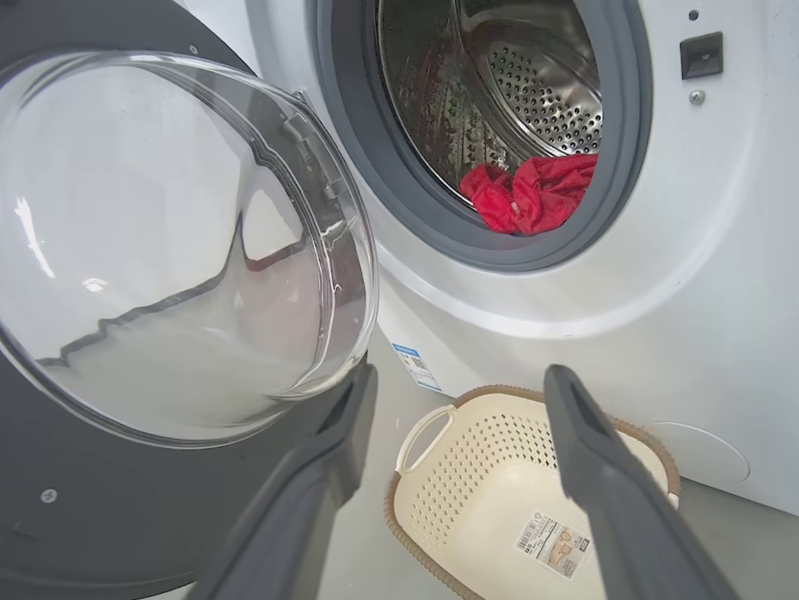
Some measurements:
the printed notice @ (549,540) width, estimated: 54 mm
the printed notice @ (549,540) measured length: 82 mm
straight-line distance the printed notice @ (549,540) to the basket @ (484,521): 98 mm
